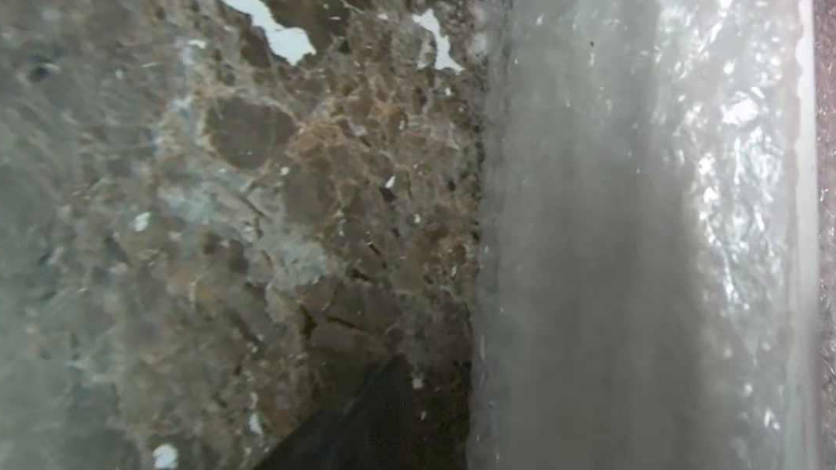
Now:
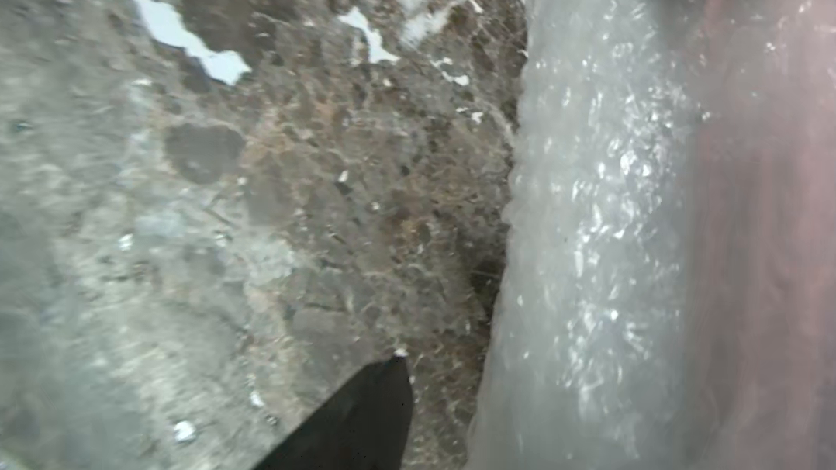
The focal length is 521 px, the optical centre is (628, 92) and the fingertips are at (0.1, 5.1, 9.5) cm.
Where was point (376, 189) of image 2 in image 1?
[420, 201]
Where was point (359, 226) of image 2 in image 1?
[397, 238]
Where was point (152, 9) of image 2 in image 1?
out of view
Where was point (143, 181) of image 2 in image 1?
[176, 154]
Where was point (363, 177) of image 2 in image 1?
[409, 186]
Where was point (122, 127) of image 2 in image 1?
[165, 89]
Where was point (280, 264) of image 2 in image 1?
[309, 269]
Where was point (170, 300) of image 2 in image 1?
[179, 296]
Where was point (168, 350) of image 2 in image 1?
[165, 355]
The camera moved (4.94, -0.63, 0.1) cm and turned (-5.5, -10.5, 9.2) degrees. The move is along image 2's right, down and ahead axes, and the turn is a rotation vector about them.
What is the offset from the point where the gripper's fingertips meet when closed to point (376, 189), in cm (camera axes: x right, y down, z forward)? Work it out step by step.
Same point in image 1: (420, 201)
Lens distortion: small
Corrected for the turn = (420, 201) rotated by (5.5, 10.5, -9.2) degrees = (541, 168)
Parallax in x = 541 - 376 = 165 px
Pixels from centre = 541 - 628 = -87 px
Depth = (focal length × move right - pixels from centre × move ahead) / parallax = (521 × 4.94 - (-87) × 0.1) / 165 = (2573.74 - (-8.7)) / 165 = 2582.44 / 165 = 15.7 cm
Right of the camera ≈ -7.5 cm
Down from the camera ≈ 2.7 cm
Offset = (right, down, depth) - fingertips = (-7.5, 2.7, 15.7) - (0.1, 5.1, 9.5) = (-7.6, -2.4, 6.2) cm
Between the fingers? no
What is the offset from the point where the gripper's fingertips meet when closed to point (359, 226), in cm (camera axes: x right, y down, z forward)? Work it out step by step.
Same point in image 1: (397, 238)
Lens distortion: small
Corrected for the turn = (397, 238) rotated by (5.5, 10.5, -9.2) degrees = (527, 204)
Parallax in x = 527 - 359 = 168 px
Pixels from centre = 527 - 628 = -101 px
Depth = (focal length × move right - pixels from centre × move ahead) / parallax = (521 × 4.94 - (-101) × 0.1) / 168 = (2573.74 - (-10.1)) / 168 = 2583.84 / 168 = 15.4 cm
Right of the camera ≈ -8.0 cm
Down from the camera ≈ 3.7 cm
Offset = (right, down, depth) - fingertips = (-8.0, 3.7, 15.4) - (0.1, 5.1, 9.5) = (-8.1, -1.4, 5.9) cm
Between the fingers? no
